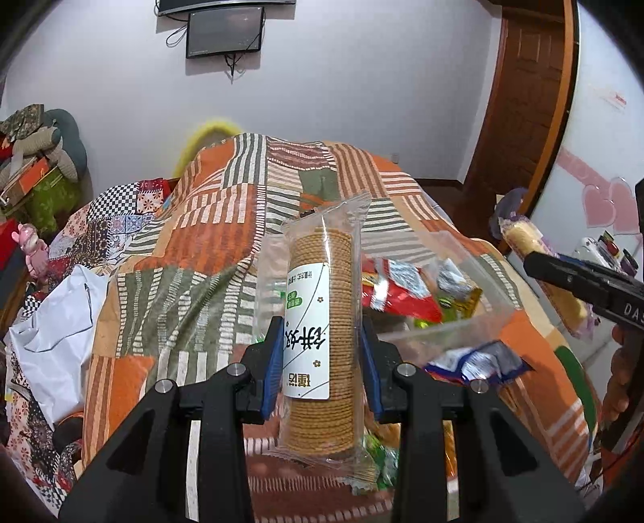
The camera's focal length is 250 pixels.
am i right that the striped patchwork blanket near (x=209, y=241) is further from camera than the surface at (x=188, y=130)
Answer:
no
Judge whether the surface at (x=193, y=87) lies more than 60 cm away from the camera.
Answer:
yes
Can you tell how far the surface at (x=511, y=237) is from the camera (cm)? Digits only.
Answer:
14.0
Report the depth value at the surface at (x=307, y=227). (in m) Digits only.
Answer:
0.122
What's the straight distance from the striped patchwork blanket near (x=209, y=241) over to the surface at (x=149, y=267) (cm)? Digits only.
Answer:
13.0
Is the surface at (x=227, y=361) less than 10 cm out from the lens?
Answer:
no
